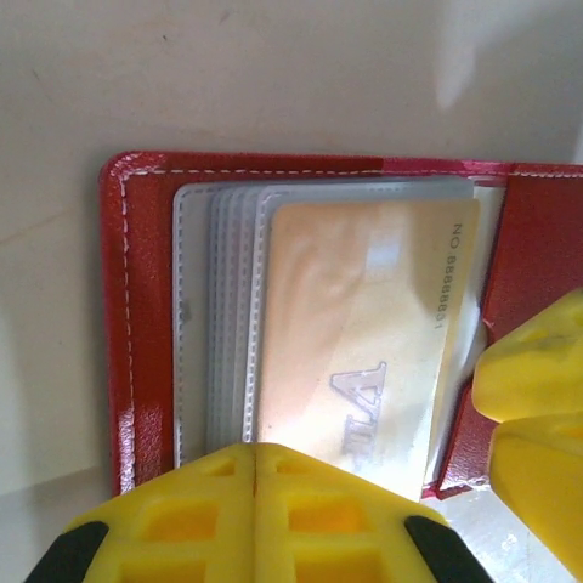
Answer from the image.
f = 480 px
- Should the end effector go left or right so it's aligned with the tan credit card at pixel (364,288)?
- Right
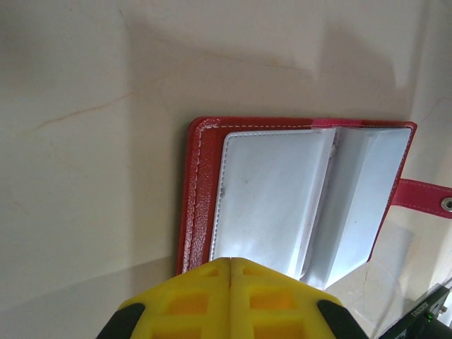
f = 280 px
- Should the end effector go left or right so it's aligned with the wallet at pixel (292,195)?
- Right
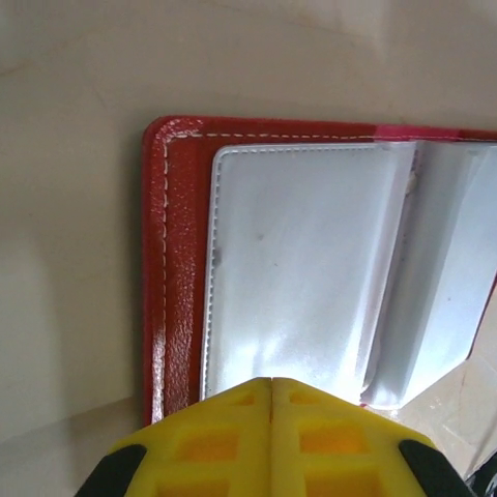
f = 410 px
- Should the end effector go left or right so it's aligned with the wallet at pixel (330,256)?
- Right
